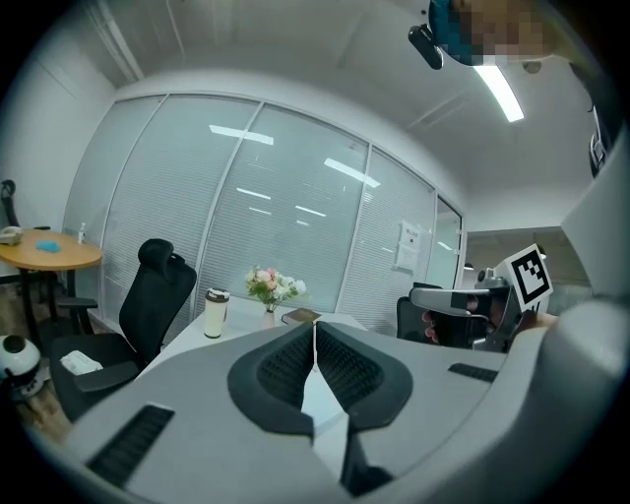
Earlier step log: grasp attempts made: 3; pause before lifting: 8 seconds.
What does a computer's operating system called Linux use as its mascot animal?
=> A penguin
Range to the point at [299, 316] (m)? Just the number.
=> 0.85
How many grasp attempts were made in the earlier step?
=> 3 attempts
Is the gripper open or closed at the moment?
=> The gripper looks closed, with its two fingertips meeting at the front.
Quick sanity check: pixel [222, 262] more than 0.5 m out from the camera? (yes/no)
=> Yes.
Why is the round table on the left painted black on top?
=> The round table's top isn't black; it's a light orange-brown wood color.
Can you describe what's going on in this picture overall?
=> This is a wide, fisheye view of an office with glass partition walls, seen past a gripper in the foreground. A white table holds a lidded cup and a vase of flowers, with a black office chair beside it and a round wooden table off to the left. Part of a person with a blurred face shows at the top right, and a device with a black-and-white square marker is on the right.
